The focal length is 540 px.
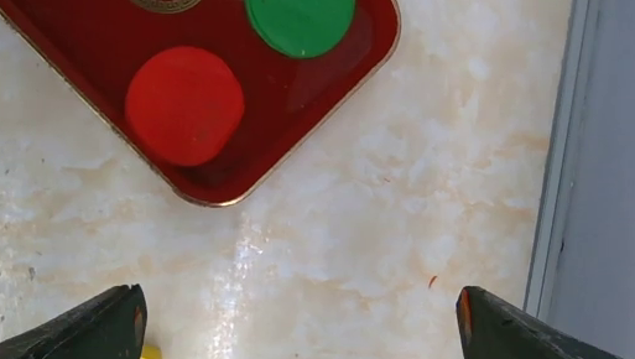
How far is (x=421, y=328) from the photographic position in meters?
0.349

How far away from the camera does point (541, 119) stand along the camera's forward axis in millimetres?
378

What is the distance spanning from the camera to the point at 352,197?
0.332 m

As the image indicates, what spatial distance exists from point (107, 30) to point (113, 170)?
7.3cm

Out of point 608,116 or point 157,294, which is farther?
point 608,116

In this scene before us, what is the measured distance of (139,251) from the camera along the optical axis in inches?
11.52

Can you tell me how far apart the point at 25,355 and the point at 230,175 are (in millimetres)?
219

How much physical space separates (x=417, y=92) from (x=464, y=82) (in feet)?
0.117

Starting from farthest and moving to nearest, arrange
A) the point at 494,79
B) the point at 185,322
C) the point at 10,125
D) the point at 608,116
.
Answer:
the point at 608,116 → the point at 494,79 → the point at 185,322 → the point at 10,125

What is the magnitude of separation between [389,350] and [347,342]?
31mm

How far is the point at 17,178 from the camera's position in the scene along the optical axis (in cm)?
27.3

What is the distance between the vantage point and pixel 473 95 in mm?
360

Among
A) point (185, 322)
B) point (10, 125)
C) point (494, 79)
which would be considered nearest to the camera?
point (10, 125)

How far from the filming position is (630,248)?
368 mm

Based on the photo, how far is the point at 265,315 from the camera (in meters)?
0.315

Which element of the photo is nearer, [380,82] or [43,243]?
[43,243]

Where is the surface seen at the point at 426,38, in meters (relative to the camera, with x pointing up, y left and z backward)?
(0.088, -0.069, -0.348)

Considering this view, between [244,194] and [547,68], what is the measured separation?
9.20 inches

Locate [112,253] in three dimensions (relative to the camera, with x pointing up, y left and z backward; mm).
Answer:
(-40, 112, -288)

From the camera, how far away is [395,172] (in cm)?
34.2

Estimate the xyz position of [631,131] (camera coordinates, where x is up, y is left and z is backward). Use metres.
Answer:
(0.033, -0.223, -0.383)

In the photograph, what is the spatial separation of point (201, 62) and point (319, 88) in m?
0.071

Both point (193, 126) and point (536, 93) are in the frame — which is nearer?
point (193, 126)
